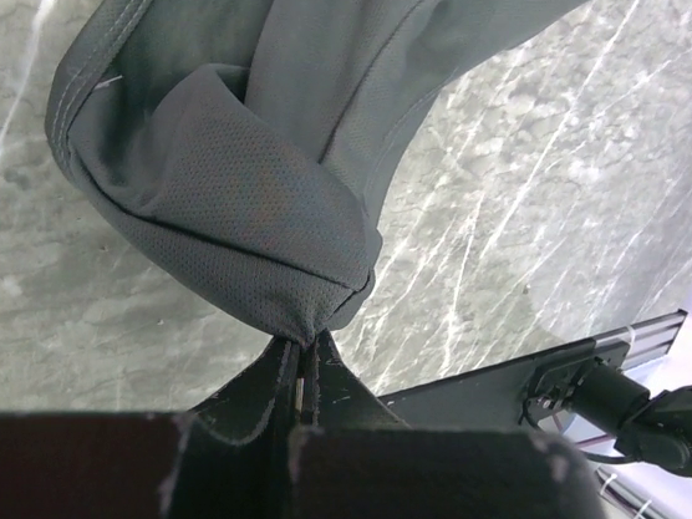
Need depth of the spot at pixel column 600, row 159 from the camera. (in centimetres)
About 39.0 cm.

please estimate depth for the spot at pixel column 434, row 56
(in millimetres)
About 228 mm.

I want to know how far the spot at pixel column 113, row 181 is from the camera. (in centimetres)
About 16.1 cm.

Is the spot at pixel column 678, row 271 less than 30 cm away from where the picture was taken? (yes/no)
No.

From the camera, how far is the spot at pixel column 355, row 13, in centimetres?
About 18.9 cm.

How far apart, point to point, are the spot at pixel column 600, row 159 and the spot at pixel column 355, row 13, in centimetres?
About 28.2 cm.

